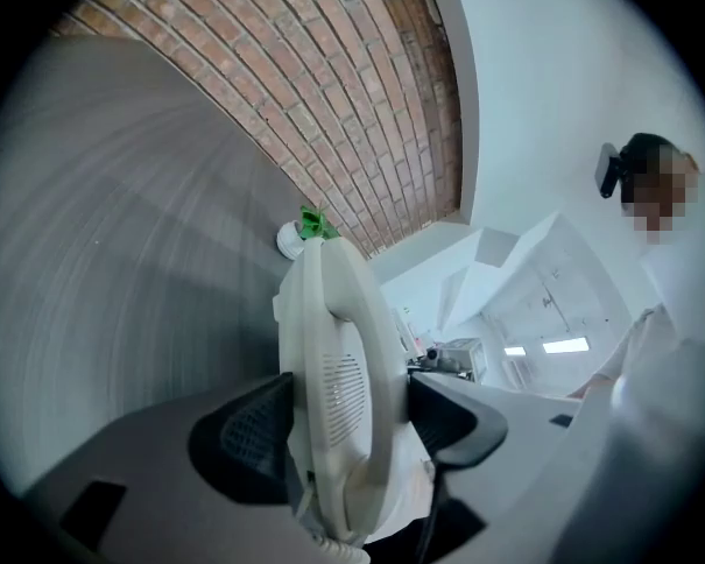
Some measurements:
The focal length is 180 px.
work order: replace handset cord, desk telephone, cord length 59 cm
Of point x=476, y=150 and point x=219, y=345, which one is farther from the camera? Point x=476, y=150
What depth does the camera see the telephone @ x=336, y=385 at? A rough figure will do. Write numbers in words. Ten centimetres
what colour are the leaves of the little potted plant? bright green
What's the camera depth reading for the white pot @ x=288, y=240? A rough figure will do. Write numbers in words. Twenty-four centimetres
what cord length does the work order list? the work order lists a cord length of 59 cm.
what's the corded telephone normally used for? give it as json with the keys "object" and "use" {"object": "telephone", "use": "making and receiving calls"}
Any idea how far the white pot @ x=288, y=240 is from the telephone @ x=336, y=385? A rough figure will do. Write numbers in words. Twenty centimetres
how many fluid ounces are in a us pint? 16 fluid ounces
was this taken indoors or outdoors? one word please indoors
